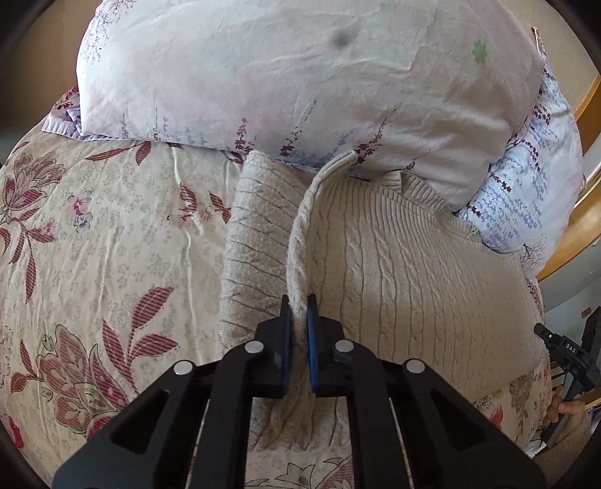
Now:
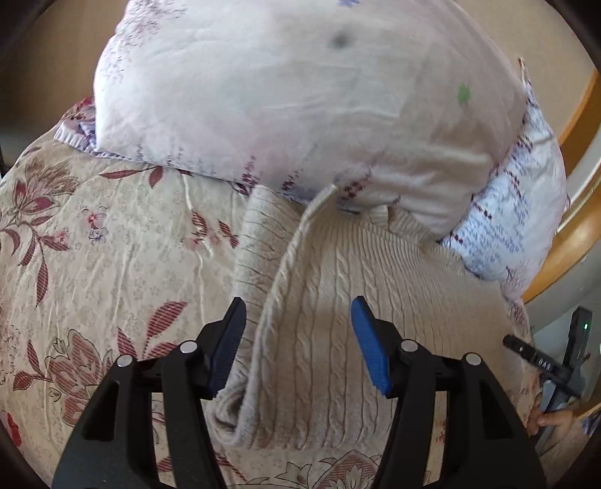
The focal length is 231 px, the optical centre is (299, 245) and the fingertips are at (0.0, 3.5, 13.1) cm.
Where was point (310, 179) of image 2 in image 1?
[311, 142]
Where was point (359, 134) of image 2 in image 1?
[365, 88]
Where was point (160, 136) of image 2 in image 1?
[142, 108]
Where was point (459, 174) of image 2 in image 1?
[476, 140]
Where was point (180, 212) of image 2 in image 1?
[167, 187]
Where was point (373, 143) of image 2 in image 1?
[382, 99]
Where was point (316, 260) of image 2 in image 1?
[324, 229]
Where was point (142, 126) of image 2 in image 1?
[122, 101]
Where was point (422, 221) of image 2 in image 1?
[437, 190]
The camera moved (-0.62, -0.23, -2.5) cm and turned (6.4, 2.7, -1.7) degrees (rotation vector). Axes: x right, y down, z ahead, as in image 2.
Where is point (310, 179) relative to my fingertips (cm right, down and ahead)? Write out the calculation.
Match in image 1: (311, 142)
Lens distortion: small
Corrected for the turn = (311, 142) rotated by (-6.4, -2.7, 1.7) degrees = (302, 172)
Shift in x = 302 - 310 = -8 px, too small to triangulate
Depth by eye ≈ 20.4 cm
Right of the camera ≈ 1.0 cm
Down from the camera ≈ -6.0 cm
From the fingertips = (right, down, depth) - fingertips = (1.0, -6.0, 20.4) - (0.0, 3.5, 13.1) = (1.0, -9.5, 7.3) cm
Would closing now pinch that exact spot? no
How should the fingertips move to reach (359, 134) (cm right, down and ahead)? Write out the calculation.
Match in image 1: (365, 88)
Lens distortion: too large to triangulate
Depth by eye ≈ 16.4 cm
Right of the camera ≈ 4.8 cm
Down from the camera ≈ -8.8 cm
From the fingertips = (right, down, depth) - fingertips = (4.8, -8.8, 16.4) - (0.0, 3.5, 13.1) = (4.8, -12.3, 3.3) cm
Would closing now pinch that exact spot? no
